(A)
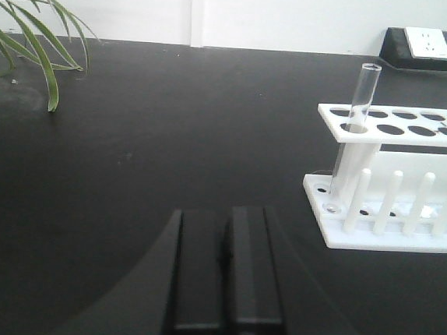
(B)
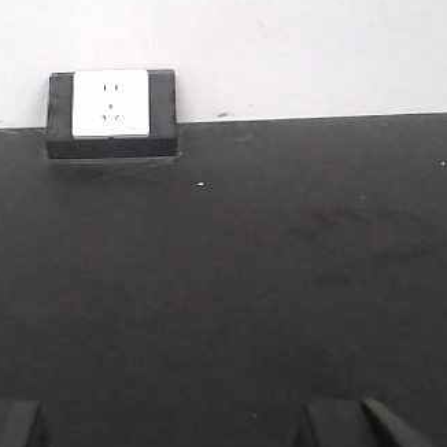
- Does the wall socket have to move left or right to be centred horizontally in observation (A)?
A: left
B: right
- A
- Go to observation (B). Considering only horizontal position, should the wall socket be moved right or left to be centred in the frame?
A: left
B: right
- B
